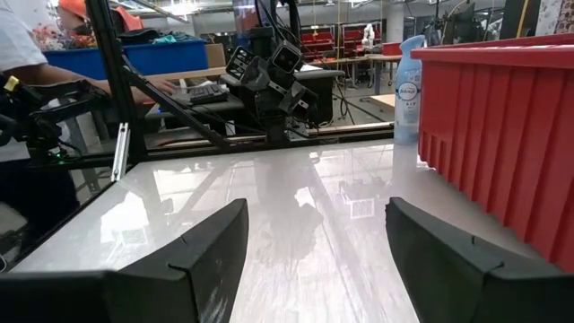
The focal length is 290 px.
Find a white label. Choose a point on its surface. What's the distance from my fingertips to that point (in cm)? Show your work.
Where the fingertips would meet: at (315, 212), depth: about 10.9 cm
White label: at (407, 103), depth: about 72.8 cm
Forward = object depth - fingertip depth = 72.8 - 10.9 = 61.9 cm
Right of the fingertips: about 29.2 cm
Down from the fingertips: about -16.7 cm
Total distance = sqrt(forward^2 + right^2 + down^2) = sqrt(61.9^2 + 29.2^2 + (-16.7)^2) = 70.4 cm
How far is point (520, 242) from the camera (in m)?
0.34
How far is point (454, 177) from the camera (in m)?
0.45
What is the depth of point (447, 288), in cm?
7.1
